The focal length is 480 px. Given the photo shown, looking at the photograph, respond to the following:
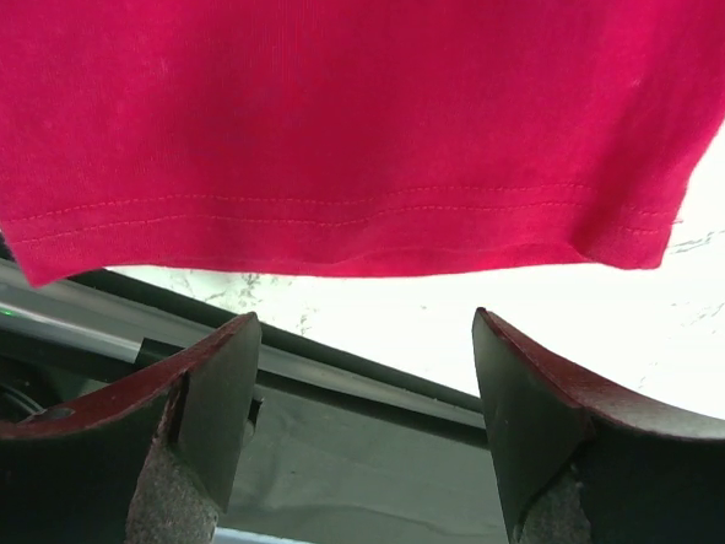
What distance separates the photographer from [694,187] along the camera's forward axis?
14.7 centimetres

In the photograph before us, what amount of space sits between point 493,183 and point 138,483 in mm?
114

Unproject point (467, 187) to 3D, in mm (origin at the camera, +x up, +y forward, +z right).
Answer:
(25, 140, 31)

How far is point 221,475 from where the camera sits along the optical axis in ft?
0.376

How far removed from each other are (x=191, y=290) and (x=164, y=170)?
0.046 metres

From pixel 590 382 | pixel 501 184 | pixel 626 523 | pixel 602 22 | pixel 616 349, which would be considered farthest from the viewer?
pixel 616 349

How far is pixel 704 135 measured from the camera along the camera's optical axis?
0.411ft

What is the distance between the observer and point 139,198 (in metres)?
0.130

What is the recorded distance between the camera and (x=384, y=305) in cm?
17.0

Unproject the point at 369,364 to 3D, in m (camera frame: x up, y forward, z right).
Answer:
(-0.037, 0.193, 0.003)

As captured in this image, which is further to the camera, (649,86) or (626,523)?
(649,86)

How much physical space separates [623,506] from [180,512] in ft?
0.249

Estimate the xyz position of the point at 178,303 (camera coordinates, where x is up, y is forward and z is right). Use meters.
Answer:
(-0.011, 0.166, -0.064)

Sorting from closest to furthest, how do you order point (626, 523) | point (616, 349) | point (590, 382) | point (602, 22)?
point (626, 523) < point (590, 382) < point (602, 22) < point (616, 349)

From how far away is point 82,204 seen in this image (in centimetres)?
12.8

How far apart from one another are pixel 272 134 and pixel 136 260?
0.054 meters

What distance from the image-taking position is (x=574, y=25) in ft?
0.374

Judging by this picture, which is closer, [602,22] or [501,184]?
[602,22]

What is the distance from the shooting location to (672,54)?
0.388 ft

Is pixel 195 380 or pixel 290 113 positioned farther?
pixel 290 113

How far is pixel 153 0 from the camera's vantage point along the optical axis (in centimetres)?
10.5

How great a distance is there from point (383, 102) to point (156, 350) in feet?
0.391

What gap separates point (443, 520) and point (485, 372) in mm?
177
